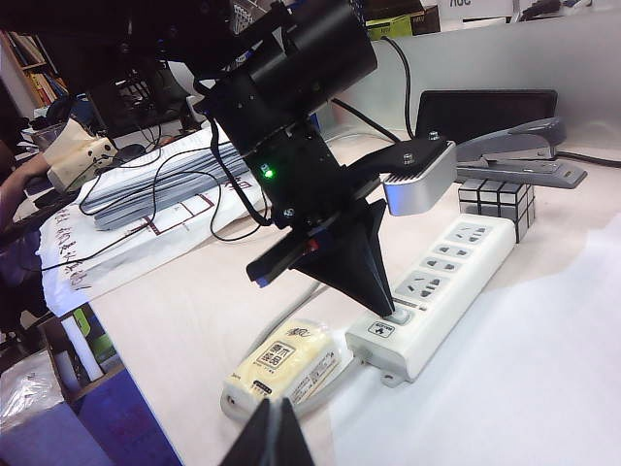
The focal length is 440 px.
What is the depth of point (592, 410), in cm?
27.6
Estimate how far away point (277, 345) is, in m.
0.364
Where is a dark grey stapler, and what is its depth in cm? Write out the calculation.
Pixel: (518, 154)
Edge pixels: (522, 124), (522, 183)
Size in pixels = 183 - 124 = 59 px
True size ≈ 5.5 cm
Depth = focal length * true size / size in pixels = 440 * 5.5 / 59 = 41.0 cm
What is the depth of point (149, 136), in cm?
139.2
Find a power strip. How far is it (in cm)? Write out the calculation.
Pixel: (434, 293)
Edge pixels: (411, 267), (461, 315)
Size in pixels = sqrt((461 - 411)^2 + (315 - 267)^2) = 69 px
True size ≈ 5.8 cm
Depth = focal length * true size / size in pixels = 440 * 5.8 / 69 = 37.0 cm
